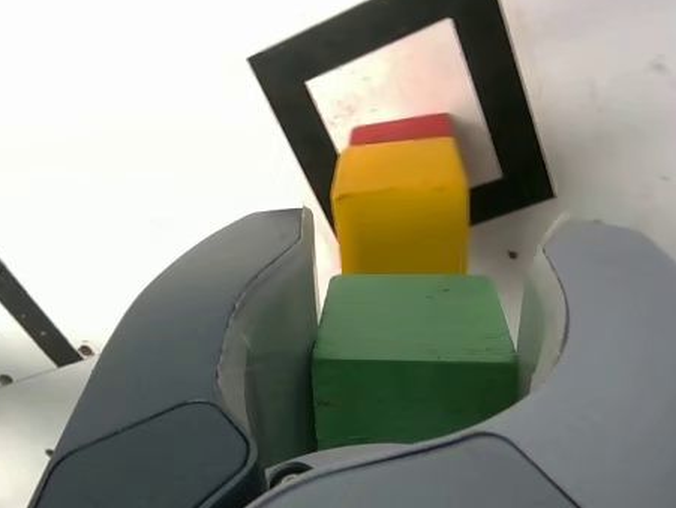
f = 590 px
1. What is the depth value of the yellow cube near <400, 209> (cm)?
17.9 cm.
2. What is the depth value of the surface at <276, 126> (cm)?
25.1 cm.
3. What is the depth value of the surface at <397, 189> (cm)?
17.8 cm.
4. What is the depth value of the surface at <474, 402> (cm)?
11.3 cm.
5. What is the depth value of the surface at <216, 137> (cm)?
25.6 cm.
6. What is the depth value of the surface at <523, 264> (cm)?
27.7 cm.
